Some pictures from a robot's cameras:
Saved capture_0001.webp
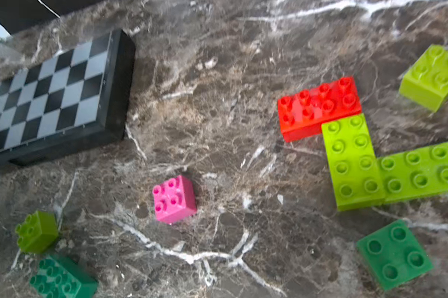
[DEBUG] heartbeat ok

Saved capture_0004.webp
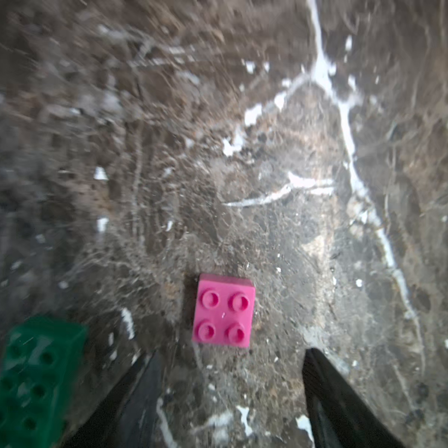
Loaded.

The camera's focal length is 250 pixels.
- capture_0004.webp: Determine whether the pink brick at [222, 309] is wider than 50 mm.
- no
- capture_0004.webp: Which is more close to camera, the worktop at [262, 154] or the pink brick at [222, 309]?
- the pink brick
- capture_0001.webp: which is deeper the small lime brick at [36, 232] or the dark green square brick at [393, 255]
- the small lime brick
